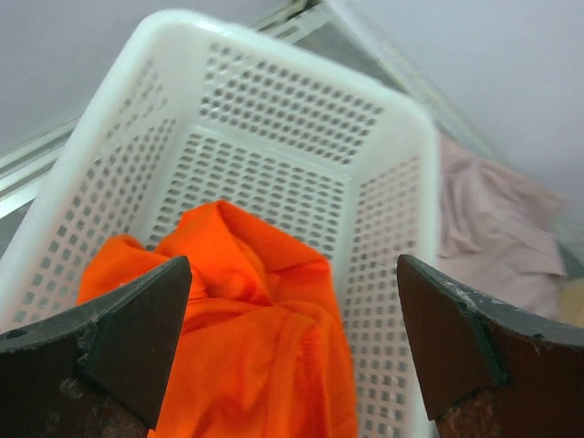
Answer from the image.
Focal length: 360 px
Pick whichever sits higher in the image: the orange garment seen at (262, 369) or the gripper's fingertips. The gripper's fingertips
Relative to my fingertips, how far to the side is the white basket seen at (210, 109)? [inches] Left 3.1 inches
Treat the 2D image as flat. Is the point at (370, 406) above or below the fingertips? Below
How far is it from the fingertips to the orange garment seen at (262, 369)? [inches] ~3.3 inches
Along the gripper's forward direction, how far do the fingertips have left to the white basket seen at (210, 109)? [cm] ~21.6 centimeters
